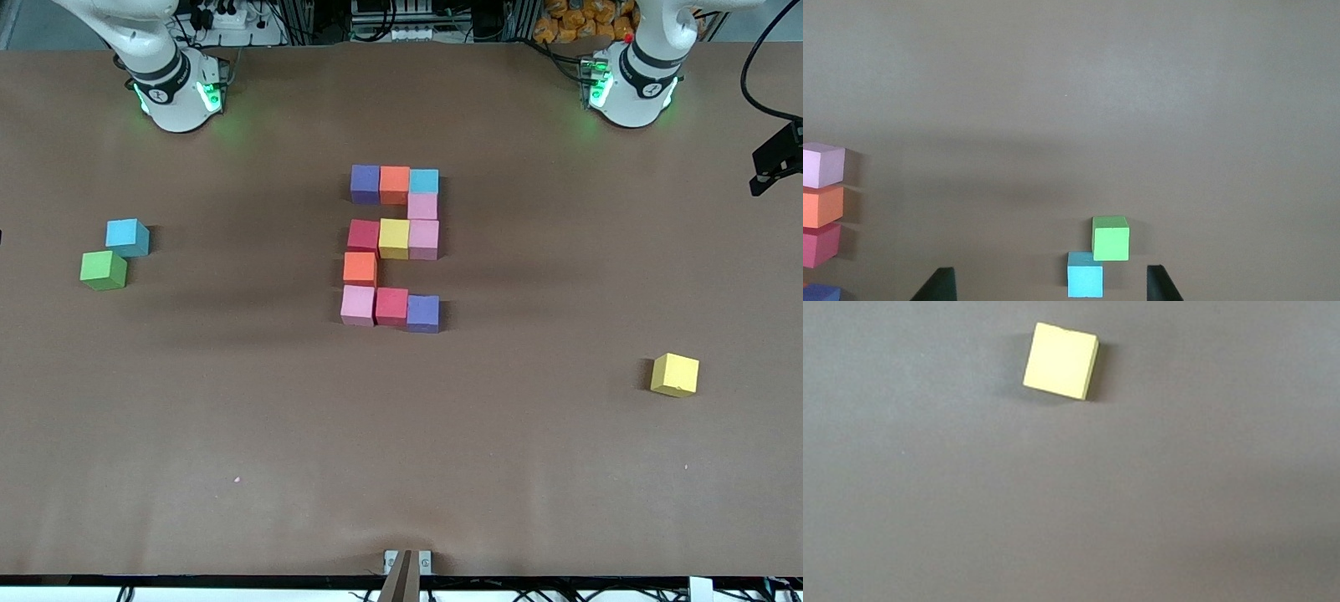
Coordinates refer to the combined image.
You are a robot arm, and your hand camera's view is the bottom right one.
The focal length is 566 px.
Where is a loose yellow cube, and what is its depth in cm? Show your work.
Position in the image: (1063, 362)
Edge pixels: (1053, 394), (1068, 330)
Span in the image = √((1068 - 1053)² + (394 - 330)²) = 66 px
Actual span ≈ 6.5 cm
Depth = focal length · actual span / span in the image = 566 · 6.5 / 66 = 55.7 cm
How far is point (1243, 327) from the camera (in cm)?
60.8
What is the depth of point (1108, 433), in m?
0.617
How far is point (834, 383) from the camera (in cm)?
60.1
